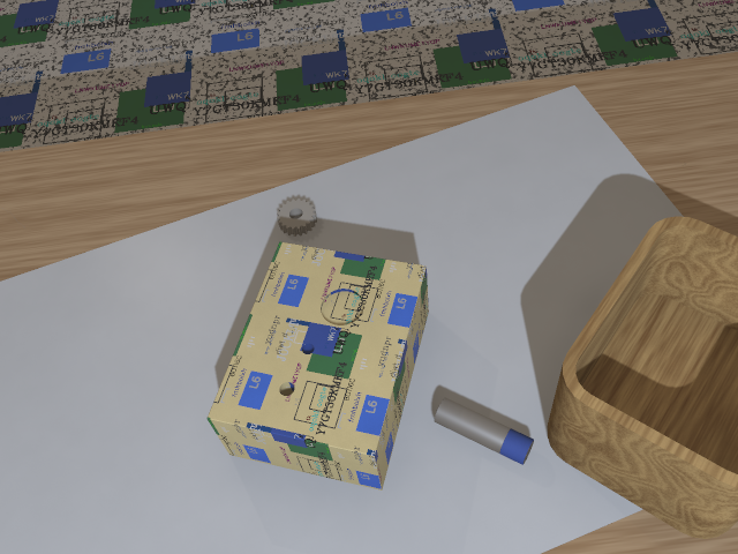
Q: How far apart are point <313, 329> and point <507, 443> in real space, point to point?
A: 147 millimeters
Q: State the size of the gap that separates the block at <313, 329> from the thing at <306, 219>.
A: 51 millimeters
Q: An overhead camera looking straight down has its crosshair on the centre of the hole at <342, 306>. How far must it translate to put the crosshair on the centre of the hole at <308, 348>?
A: 38 millimeters
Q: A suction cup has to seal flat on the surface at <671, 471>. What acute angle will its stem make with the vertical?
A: 90°
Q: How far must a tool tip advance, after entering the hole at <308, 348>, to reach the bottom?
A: 5 millimeters
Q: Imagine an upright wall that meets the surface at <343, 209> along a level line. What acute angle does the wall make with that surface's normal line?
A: 0°
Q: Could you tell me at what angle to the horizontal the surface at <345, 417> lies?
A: 0°
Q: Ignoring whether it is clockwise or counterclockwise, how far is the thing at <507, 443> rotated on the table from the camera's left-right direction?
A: 30°
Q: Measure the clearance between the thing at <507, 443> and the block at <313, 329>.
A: 24 millimeters
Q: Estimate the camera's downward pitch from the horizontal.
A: 55°
